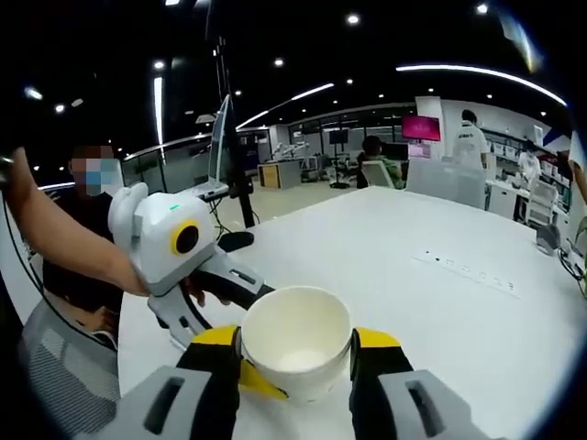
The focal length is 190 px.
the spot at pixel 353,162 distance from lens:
4.68 meters
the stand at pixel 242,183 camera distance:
0.60 meters
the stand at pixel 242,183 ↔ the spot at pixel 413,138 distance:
2.76 meters
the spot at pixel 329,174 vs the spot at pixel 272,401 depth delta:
4.91 meters
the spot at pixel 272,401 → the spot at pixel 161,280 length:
0.16 meters
